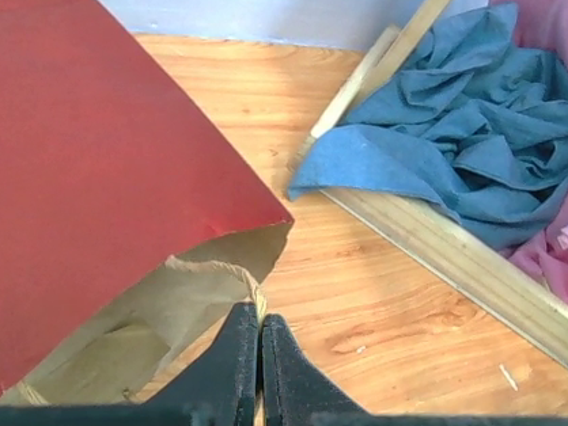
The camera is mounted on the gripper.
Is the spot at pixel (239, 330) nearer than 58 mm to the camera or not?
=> no
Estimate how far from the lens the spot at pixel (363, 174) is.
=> approx. 464 mm
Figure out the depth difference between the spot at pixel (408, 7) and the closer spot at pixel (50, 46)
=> approx. 311 mm
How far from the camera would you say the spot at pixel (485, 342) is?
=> approx. 498 mm
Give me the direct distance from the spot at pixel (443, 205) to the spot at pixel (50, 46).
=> approx. 329 mm
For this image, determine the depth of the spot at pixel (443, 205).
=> approx. 468 mm
